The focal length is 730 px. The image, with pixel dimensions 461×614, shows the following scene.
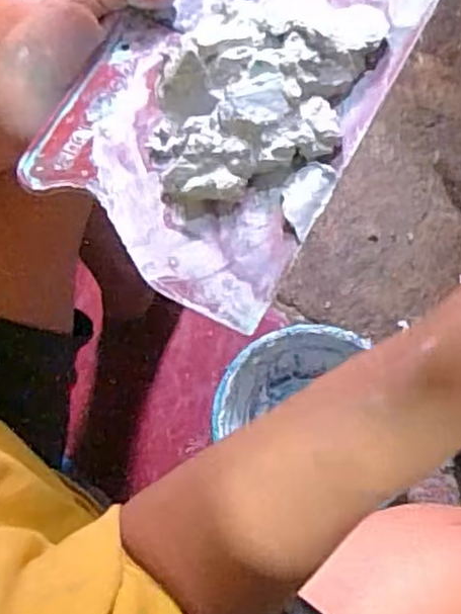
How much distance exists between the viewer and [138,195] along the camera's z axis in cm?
33.4

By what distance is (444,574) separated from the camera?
51.0 centimetres

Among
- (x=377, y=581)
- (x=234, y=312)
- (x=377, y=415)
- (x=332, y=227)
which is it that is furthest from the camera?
(x=332, y=227)

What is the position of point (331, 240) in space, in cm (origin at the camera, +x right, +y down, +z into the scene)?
(12.1, -8.0, 86.3)

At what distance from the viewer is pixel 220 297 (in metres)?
0.31

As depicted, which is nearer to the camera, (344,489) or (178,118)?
(344,489)

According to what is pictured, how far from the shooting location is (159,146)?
338mm

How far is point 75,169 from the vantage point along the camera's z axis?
0.34 meters

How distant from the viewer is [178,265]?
0.32 m

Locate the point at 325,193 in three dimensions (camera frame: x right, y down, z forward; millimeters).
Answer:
(42, -50, 318)

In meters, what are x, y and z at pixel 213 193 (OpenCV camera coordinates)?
(-0.008, -0.051, 0.325)

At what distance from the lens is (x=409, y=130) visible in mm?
927

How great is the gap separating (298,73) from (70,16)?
4.79 inches

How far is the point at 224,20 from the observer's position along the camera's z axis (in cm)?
34.1

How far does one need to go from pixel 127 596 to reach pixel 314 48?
0.797 feet

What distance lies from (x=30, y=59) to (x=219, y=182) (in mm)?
124

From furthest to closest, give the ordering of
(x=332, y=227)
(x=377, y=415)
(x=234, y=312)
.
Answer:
(x=332, y=227) > (x=234, y=312) > (x=377, y=415)

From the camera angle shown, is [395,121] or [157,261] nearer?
[157,261]

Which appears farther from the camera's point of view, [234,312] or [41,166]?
[41,166]

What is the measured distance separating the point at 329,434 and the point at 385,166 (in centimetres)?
70.5

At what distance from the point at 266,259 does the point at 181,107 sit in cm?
8.9

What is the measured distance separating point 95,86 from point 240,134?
0.295ft

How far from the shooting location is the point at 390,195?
0.90m
